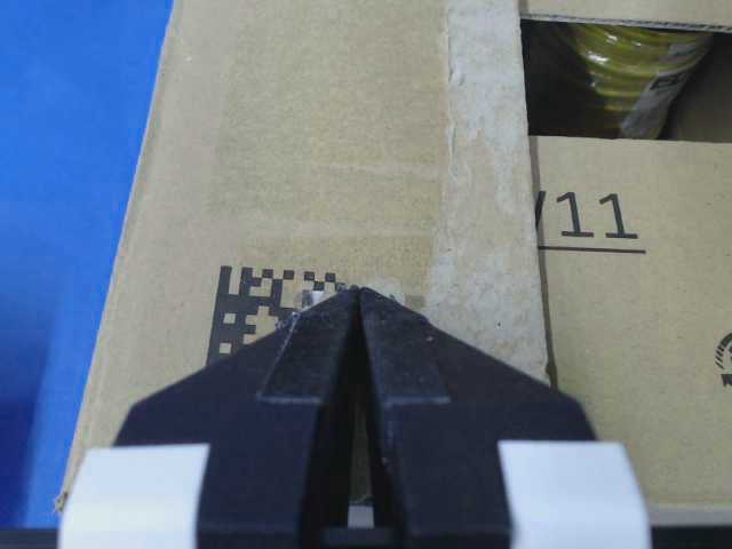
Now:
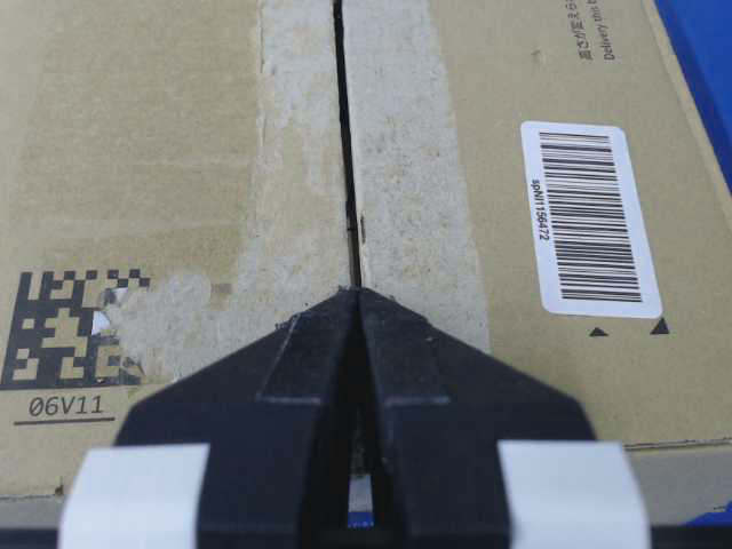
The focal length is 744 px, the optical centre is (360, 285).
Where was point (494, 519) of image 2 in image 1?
on the gripper
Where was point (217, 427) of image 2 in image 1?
on the gripper
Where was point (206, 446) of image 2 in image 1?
on the gripper
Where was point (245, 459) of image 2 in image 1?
on the gripper
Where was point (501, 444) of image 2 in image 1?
on the gripper
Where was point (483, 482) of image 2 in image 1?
on the gripper
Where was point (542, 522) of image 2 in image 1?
on the gripper
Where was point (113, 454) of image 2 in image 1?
on the gripper
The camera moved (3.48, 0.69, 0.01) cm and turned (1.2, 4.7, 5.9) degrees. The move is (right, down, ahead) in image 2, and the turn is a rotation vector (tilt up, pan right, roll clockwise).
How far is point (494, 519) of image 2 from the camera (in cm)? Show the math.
Same point in image 1: it moves with the camera, so can't triangulate
Estimated depth ≈ 7.7 cm
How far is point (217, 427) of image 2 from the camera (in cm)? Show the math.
Same point in image 1: it moves with the camera, so can't triangulate
Estimated depth ≈ 9.0 cm
